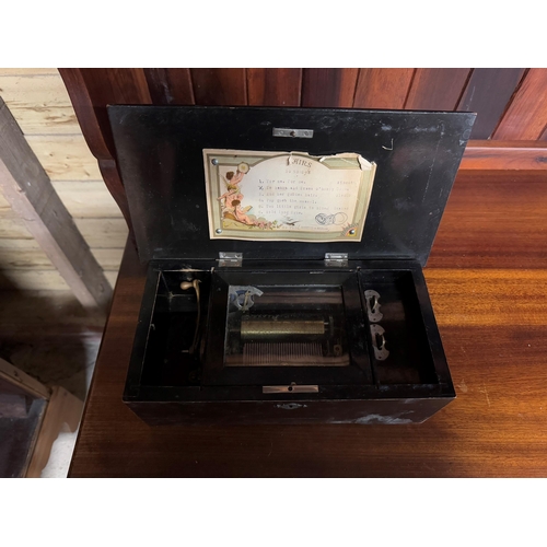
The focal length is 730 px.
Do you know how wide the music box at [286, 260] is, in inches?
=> 15.1 in
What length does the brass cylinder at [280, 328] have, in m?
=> 0.106 m
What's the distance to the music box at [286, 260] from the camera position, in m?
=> 0.946 m
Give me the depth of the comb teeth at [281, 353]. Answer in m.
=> 0.910 m
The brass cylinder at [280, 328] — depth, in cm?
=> 93.8 cm
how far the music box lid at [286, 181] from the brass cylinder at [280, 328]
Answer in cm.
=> 19.1 cm
